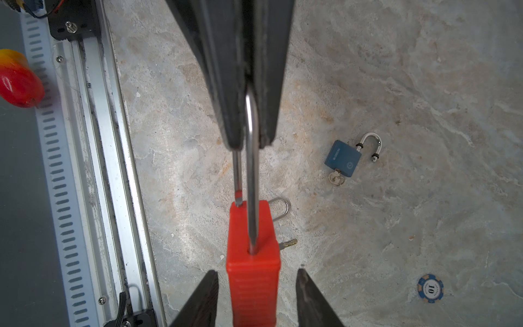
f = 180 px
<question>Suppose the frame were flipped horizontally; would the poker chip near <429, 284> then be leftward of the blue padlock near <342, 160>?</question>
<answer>Yes</answer>
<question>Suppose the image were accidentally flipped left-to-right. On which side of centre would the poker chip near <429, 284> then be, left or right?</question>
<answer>Left</answer>
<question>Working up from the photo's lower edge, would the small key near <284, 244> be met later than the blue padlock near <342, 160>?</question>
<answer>No</answer>
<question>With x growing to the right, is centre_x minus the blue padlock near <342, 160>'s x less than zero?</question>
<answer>Yes</answer>
